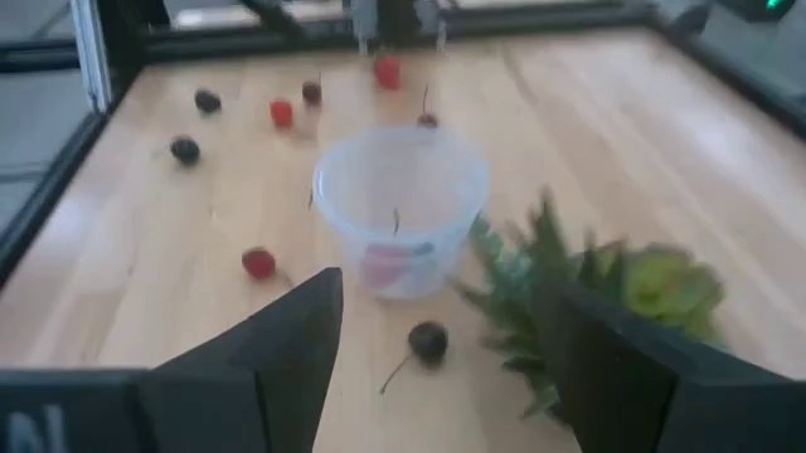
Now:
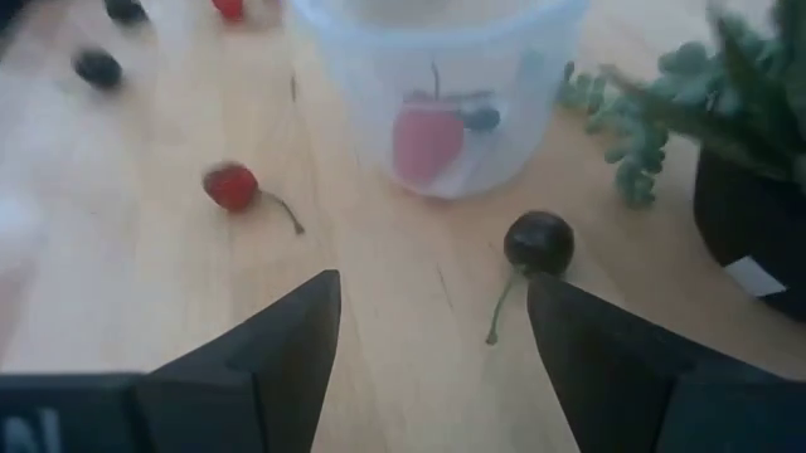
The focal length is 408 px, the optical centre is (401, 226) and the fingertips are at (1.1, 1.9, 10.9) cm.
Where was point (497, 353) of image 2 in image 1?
[383, 400]
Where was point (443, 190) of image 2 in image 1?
[386, 295]
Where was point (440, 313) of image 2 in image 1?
[361, 370]
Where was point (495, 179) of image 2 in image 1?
[418, 294]
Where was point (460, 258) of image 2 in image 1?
[384, 339]
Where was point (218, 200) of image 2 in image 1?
[248, 270]
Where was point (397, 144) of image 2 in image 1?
[365, 261]
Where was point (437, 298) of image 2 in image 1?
[363, 361]
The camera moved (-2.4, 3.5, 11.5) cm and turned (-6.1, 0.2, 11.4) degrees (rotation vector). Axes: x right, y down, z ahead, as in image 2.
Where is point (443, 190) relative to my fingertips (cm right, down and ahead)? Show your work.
In image 1: (386, 295)
Lens distortion: small
With the camera's turn undone = (386, 295) rotated by (6.1, -0.2, -11.4) degrees = (394, 253)
Shift in y = 253 − 190 = 63 px
Pixels from centre = 253 − 226 = 27 px
Depth = (focal length × move down − pixels from centre × move ahead) ÷ shift = (408 × 3.5 − 27 × 11.5) ÷ 63 = (1428 − 310.5) ÷ 63 = 1117.5 ÷ 63 = 17.7 cm
Right of the camera = (x − centre x) × depth ÷ focal length = (443 − 401) × 17.7 ÷ 408 = 1.8 cm
Down from the camera = (y − centre y) × depth ÷ focal length = (190 − 226) × 17.7 ÷ 408 = -1.6 cm
Offset = (right, down, depth) − fingertips = (1.8, -1.6, 17.7) − (1.1, 1.9, 10.9) = (0.7, -3.5, 6.8) cm
Is that point where the fingertips would close? no
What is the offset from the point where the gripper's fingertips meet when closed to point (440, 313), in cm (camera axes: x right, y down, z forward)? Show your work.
In image 1: (361, 370)
Lens distortion: small
With the camera's turn undone = (361, 370) rotated by (6.1, -0.2, -11.4) degrees = (385, 328)
Shift in x = 385 − 440 = -55 px
Pixels from centre = 385 − 401 = -16 px
Depth = (focal length × move right − pixels from centre × move ahead) ÷ shift = (408 × (-2.4) − (-16) × 11.5) ÷ (-55) = (-979.2 − (-184)) ÷ (-55) = -795.2 ÷ (-55) = 14.5 cm
Right of the camera = (x − centre x) × depth ÷ focal length = (440 − 401) × 14.5 ÷ 408 = 1.4 cm
Down from the camera = (y − centre y) × depth ÷ focal length = (313 − 226) × 14.5 ÷ 408 = 3.1 cm
Offset = (right, down, depth) − fingertips = (1.4, 3.1, 14.5) − (1.1, 1.9, 10.9) = (0.3, 1.2, 3.6) cm
Is that point where the fingertips would close? no
